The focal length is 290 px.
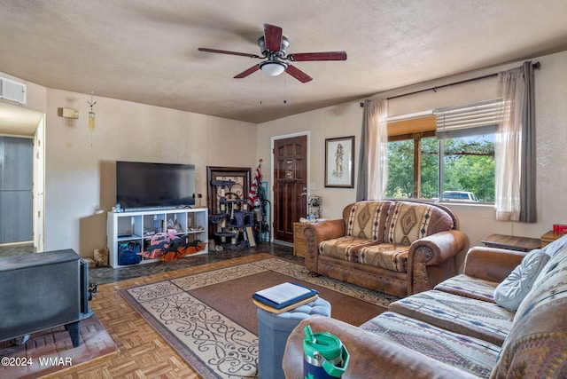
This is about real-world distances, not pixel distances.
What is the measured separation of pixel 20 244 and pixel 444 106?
7878 mm

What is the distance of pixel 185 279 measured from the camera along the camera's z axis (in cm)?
363

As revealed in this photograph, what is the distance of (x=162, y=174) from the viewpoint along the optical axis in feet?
15.5

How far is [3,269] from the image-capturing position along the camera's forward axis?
6.03ft

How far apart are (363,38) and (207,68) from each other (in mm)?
1702

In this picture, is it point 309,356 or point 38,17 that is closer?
point 309,356

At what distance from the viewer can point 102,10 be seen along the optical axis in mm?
2146

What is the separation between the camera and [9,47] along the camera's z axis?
275cm

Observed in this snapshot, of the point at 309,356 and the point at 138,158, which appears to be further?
the point at 138,158

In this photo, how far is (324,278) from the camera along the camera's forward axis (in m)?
3.68

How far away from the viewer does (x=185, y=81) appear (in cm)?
366

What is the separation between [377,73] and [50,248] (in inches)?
193

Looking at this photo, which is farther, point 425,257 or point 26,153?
point 26,153

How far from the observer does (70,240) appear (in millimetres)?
4180

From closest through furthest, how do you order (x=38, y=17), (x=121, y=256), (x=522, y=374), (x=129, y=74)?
(x=522, y=374) → (x=38, y=17) → (x=129, y=74) → (x=121, y=256)

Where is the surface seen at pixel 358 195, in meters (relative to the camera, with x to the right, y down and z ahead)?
(1.12, 0.09, 4.34)

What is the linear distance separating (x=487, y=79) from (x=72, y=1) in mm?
3953

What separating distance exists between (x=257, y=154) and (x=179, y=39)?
151 inches

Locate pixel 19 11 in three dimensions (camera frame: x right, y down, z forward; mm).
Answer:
(-1988, -1332, 2174)

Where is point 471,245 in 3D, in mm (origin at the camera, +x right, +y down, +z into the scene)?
(2168, 643, 3330)

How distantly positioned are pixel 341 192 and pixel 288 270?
1570 millimetres

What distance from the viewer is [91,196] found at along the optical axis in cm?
434

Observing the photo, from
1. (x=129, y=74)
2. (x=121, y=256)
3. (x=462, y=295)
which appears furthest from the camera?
(x=121, y=256)
